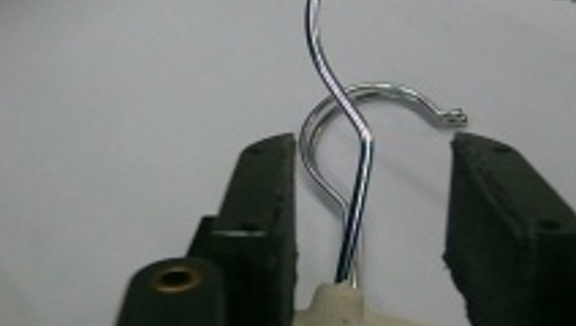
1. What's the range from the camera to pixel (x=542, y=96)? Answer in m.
It's 0.190 meters away.
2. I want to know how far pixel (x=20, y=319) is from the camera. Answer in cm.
Close to 18.3 centimeters.
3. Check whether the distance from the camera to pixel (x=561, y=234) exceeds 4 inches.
no
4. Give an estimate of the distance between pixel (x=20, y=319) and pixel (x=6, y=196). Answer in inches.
1.9 inches
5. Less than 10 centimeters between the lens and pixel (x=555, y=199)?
yes
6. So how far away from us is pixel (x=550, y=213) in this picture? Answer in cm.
Close to 7.5 centimeters.
